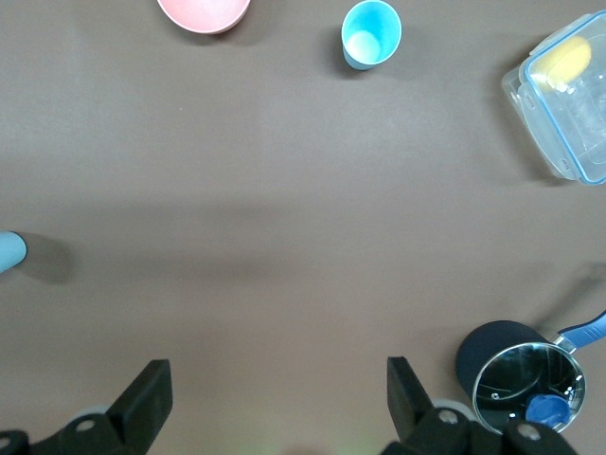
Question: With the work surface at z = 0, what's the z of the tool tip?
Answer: 43.6 cm

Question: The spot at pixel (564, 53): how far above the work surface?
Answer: 6.0 cm

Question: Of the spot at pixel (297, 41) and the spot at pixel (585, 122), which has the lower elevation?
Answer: the spot at pixel (297, 41)

